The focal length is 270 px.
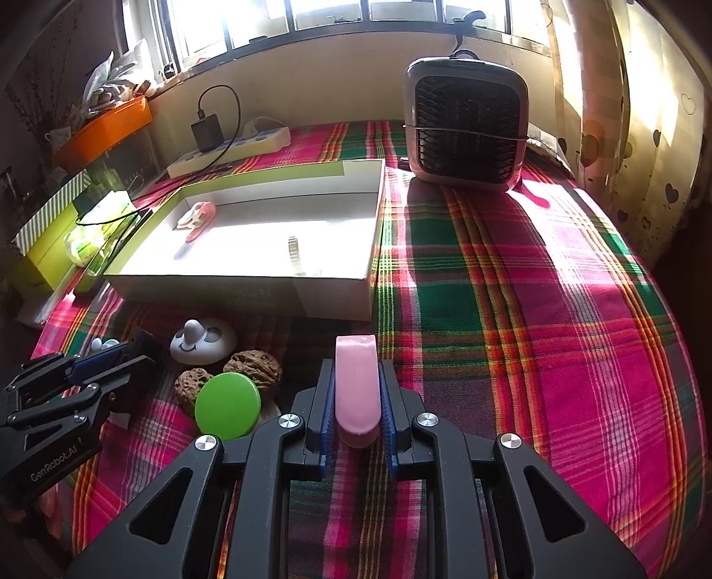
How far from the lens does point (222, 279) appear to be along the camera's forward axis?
0.15 meters

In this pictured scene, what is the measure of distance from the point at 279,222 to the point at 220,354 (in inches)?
5.44

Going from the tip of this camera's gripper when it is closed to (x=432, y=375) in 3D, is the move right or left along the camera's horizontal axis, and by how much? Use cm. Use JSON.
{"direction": "right", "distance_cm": 3.9}

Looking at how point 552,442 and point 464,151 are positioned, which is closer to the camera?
point 552,442

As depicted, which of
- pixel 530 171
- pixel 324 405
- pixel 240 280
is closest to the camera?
pixel 324 405

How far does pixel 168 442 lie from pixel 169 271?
0.525 feet

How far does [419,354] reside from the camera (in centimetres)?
14.1

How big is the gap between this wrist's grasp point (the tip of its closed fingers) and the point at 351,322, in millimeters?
37

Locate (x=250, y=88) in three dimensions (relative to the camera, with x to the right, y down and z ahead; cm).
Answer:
(-21.1, -42.9, 40.7)

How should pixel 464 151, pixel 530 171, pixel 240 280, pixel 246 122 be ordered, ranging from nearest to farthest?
pixel 240 280 < pixel 464 151 < pixel 530 171 < pixel 246 122

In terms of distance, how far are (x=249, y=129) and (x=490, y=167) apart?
40.6cm

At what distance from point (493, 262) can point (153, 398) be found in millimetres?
252

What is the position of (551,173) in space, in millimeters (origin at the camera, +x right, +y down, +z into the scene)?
(278, -176, 281)

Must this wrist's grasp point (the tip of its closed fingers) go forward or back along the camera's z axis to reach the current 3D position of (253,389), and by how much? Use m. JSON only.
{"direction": "back", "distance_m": 0.023}

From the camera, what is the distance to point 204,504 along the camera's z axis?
1.73 inches

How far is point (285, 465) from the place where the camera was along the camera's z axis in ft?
0.21

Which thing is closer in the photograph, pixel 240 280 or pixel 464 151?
pixel 240 280

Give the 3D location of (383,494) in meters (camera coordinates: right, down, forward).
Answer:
(0.013, 0.086, 0.098)

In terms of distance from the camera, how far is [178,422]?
124mm

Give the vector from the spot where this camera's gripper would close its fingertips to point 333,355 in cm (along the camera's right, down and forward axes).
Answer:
(-1.2, -0.6, 1.7)

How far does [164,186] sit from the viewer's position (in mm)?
399

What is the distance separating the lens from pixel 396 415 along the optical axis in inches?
3.23

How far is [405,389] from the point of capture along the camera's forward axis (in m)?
0.10

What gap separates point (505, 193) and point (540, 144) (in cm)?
14.9

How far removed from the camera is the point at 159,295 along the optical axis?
175mm

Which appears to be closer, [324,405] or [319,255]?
[324,405]

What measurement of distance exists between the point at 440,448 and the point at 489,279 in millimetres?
133
